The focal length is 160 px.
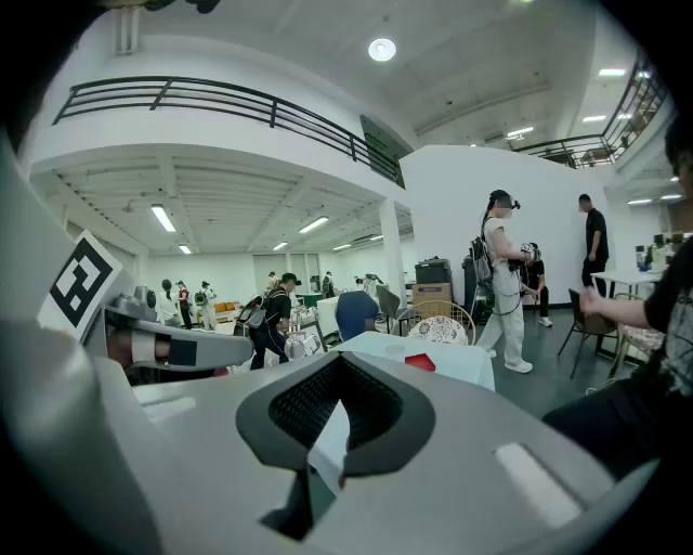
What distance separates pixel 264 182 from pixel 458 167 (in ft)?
11.289

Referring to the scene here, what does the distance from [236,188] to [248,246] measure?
3.429m

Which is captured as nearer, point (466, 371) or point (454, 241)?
point (466, 371)

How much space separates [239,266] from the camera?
17.046 ft

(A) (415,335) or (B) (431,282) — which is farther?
(B) (431,282)

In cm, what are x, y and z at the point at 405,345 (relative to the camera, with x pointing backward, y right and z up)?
(-68.4, 27.8, -32.4)

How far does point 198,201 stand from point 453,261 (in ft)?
15.167

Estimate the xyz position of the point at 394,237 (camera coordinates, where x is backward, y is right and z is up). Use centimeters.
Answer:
(-284.1, 90.7, 64.5)

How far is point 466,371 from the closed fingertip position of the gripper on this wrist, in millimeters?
561

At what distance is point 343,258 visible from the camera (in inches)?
237.41

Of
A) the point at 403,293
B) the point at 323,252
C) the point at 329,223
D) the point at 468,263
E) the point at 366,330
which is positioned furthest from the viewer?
the point at 323,252

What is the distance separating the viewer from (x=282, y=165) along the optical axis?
161.2 cm

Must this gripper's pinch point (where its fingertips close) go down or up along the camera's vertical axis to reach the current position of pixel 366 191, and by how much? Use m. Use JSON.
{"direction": "up", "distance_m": 1.413}

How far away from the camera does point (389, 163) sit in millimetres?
3432

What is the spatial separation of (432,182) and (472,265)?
1.900m

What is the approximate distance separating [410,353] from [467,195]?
314.2 cm

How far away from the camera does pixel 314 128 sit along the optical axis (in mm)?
2036

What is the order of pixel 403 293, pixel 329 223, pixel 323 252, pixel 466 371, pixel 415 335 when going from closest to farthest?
1. pixel 466 371
2. pixel 415 335
3. pixel 403 293
4. pixel 329 223
5. pixel 323 252

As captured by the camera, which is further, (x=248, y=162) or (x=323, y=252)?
(x=323, y=252)

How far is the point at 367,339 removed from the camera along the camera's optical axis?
2.664 feet

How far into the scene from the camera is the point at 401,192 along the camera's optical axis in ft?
10.529

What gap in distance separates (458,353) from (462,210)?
2.971 metres

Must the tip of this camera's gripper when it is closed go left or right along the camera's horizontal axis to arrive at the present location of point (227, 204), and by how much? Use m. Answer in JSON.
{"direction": "left", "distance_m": 2.131}

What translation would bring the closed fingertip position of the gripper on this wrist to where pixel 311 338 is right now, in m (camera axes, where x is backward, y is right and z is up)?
(-0.482, -0.117, -0.192)

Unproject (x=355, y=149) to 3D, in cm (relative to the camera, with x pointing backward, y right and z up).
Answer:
(-261.4, 21.5, 231.3)

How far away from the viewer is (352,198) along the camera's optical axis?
328.1cm

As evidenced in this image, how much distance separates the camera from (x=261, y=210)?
3129 mm
